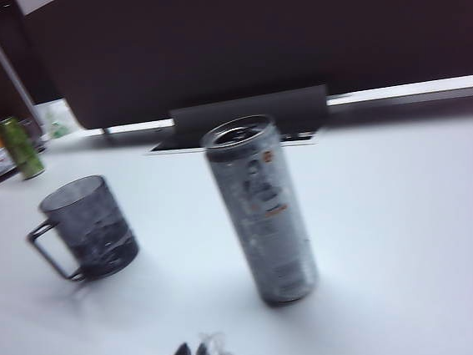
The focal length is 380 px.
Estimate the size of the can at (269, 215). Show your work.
Physical span ≈ 15.2 cm
Edges: (233, 120), (300, 297)
Apparent span = √((300 − 233)² + (297 − 120)²) = 189 px
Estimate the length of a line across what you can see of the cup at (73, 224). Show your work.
Physical span ≈ 11.5 cm
Edges: (56, 190), (101, 277)
Apparent span = √((101 − 56)² + (277 − 190)²) = 98 px
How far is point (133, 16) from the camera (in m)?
0.754
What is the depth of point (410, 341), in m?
0.251
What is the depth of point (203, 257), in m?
0.409
